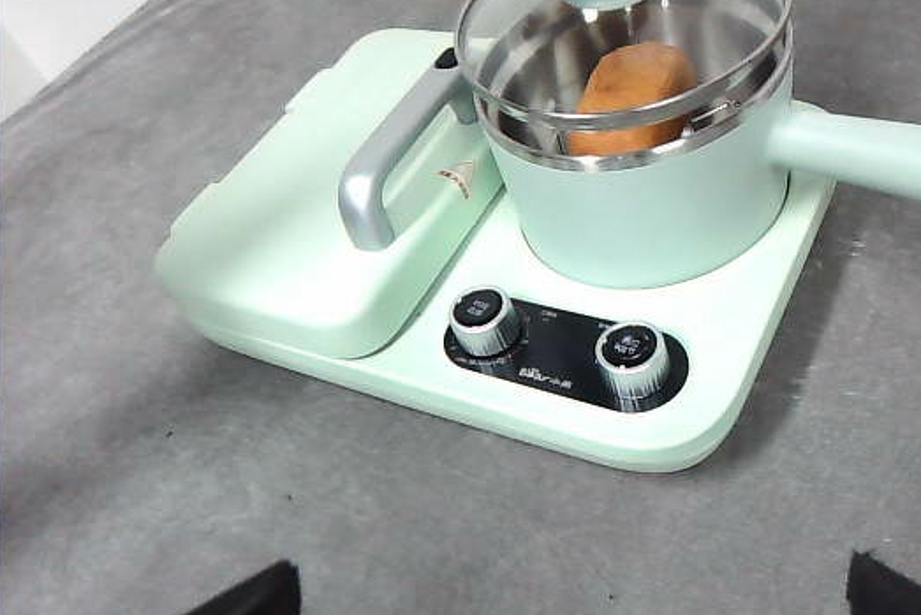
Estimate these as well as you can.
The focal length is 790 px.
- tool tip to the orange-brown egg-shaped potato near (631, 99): 302 millimetres.
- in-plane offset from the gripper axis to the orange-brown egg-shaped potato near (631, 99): 28 millimetres right / 66 millimetres up.
